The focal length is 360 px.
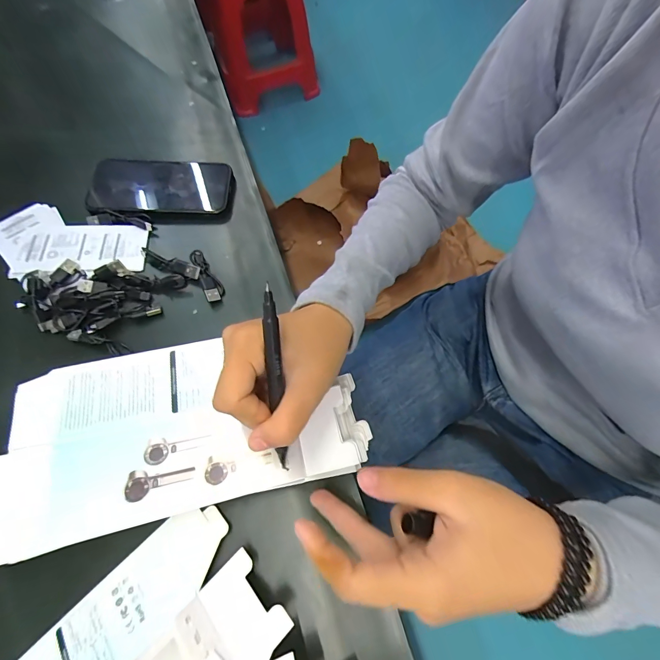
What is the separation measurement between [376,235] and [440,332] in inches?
7.35

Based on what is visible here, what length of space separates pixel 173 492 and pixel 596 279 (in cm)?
29.7

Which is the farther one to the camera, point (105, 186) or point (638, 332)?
point (105, 186)

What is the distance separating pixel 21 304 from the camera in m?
0.334

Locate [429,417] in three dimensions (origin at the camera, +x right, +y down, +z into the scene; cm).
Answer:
(11.2, 9.8, 40.9)

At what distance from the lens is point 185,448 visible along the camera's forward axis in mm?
248

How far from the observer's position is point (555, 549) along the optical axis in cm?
17.7

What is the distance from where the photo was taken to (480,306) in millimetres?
436

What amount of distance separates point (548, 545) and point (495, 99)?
10.66 inches

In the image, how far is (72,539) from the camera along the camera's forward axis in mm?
226

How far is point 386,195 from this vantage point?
1.140ft

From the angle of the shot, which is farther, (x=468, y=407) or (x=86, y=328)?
(x=468, y=407)

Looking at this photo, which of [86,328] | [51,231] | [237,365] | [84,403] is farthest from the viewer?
[51,231]

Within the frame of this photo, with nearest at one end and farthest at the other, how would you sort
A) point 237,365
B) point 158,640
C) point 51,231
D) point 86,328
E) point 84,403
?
1. point 237,365
2. point 158,640
3. point 84,403
4. point 86,328
5. point 51,231

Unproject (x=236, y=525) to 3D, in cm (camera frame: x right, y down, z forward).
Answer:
(-7.2, 15.0, 28.0)

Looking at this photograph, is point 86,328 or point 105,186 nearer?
point 86,328

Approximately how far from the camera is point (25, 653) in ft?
0.780

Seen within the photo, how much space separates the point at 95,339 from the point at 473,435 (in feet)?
1.328

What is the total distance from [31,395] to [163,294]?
0.132m

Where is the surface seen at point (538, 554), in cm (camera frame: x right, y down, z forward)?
(10.1, 10.9, 17.7)

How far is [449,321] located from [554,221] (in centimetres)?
21.8

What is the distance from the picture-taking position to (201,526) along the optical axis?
261 millimetres

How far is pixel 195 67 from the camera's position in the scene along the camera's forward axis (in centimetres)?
51.5
